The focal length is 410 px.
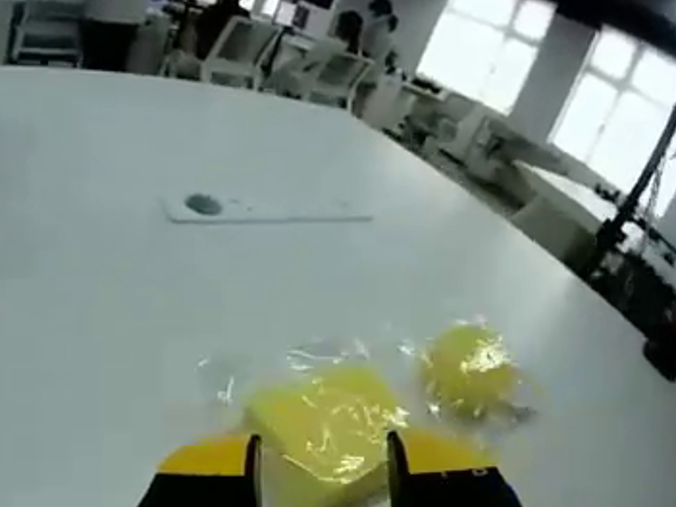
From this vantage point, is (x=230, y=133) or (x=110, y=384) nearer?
(x=110, y=384)

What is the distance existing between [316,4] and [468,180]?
2633mm

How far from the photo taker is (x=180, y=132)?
58.2 centimetres

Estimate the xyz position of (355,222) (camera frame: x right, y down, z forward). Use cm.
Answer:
(2.3, -4.1, 54.5)

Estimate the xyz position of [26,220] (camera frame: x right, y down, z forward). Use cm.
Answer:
(-28.0, -2.8, 28.8)

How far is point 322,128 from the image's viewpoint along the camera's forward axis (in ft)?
3.015

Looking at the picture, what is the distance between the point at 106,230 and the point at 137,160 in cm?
16.3

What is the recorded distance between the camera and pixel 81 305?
9.85 inches

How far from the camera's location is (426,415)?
298 millimetres

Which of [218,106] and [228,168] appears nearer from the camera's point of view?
[228,168]

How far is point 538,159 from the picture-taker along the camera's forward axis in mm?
4385

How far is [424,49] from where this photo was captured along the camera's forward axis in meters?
5.329

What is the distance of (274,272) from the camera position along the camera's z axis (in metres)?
0.381

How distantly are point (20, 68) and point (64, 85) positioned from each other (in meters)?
0.173

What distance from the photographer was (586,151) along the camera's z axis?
13.248 feet

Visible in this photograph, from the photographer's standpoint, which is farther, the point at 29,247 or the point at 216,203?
the point at 216,203

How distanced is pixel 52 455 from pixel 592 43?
547.8 centimetres

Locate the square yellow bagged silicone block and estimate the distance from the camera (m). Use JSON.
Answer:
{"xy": [322, 434], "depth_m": 0.203}
